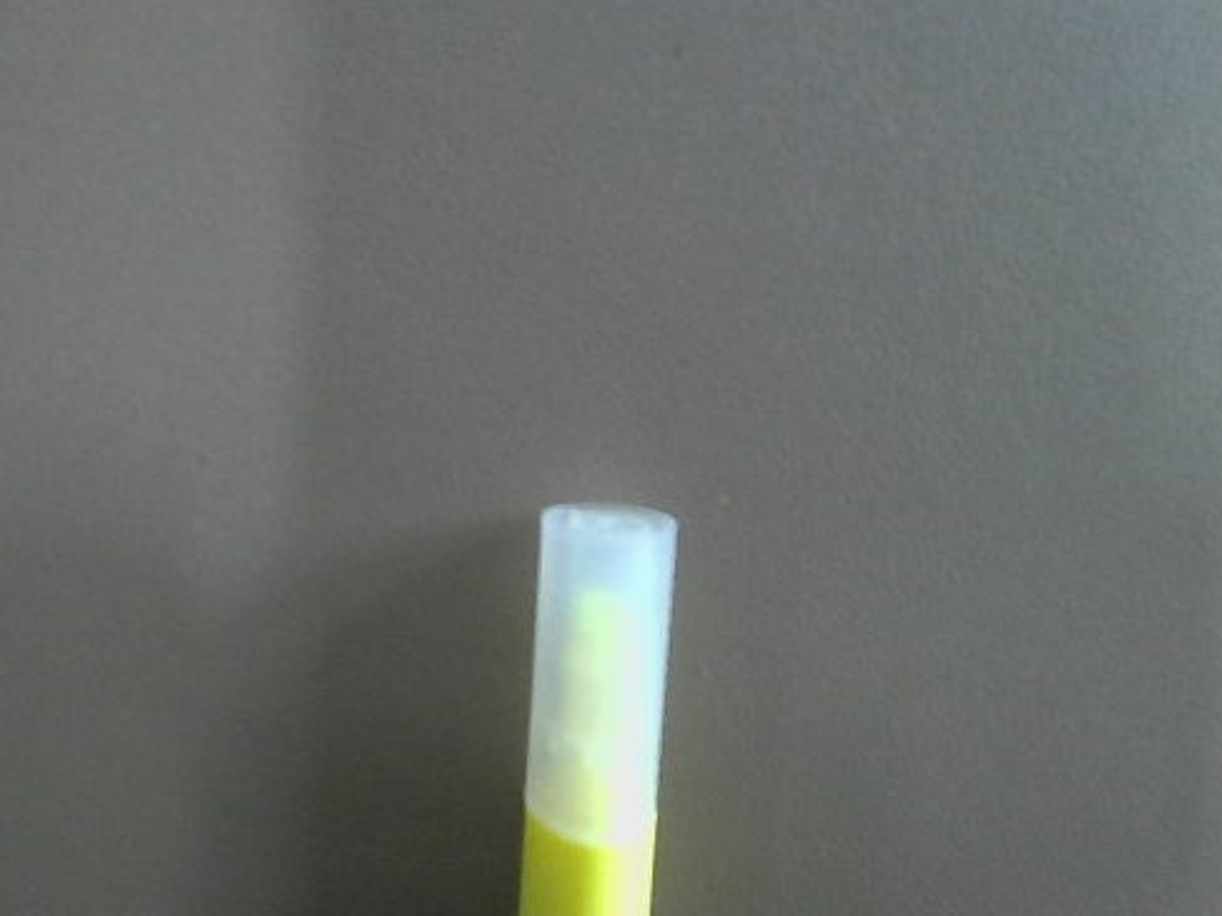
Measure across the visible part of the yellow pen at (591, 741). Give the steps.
Actual size ~ 1.5 cm
Opposite edges: (531, 738), (658, 745)
Size in pixels = sqrt((658 - 531)**2 + (745 - 738)**2) = 127 px
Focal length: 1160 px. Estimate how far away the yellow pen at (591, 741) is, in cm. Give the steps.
Distance = focal length * actual size / size in pixels = 1160 * 1.5 / 127 = 13.7 cm
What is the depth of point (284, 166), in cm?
13.6
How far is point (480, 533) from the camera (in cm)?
14.2
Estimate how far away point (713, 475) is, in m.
0.141
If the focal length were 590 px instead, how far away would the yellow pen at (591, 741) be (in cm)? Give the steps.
Distance = focal length * actual size / size in pixels = 590 * 1.5 / 127 = 7.0 cm
